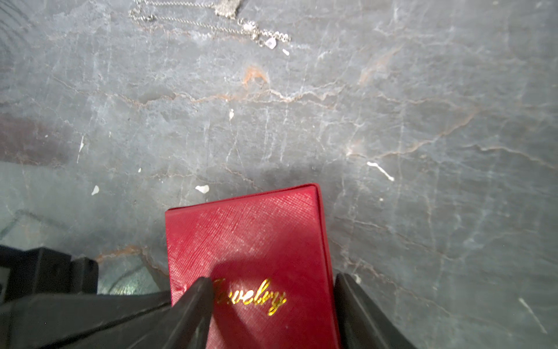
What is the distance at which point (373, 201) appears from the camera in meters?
0.107

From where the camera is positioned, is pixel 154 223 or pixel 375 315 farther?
pixel 154 223

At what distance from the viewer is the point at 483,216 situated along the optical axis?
0.304ft

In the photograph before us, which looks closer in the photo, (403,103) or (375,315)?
(375,315)

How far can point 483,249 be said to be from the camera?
0.092 m

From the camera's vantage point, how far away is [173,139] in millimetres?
153

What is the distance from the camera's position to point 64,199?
7.52 inches

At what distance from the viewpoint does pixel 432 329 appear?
96 millimetres

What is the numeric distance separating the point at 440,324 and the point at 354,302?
59 millimetres

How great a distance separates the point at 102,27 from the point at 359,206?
0.894ft

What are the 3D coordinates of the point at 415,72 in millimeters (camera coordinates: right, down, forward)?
(77, -51, 105)

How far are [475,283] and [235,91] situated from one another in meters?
0.167

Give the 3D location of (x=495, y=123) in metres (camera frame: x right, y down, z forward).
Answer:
(0.107, -0.023, 0.093)

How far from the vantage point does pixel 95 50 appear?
7.46 inches

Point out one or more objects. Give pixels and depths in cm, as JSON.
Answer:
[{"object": "box", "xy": [250, 236], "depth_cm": 9.0}]

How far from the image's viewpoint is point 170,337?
0.199 feet

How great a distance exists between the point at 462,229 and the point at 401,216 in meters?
0.026

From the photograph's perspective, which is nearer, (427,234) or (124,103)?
(427,234)
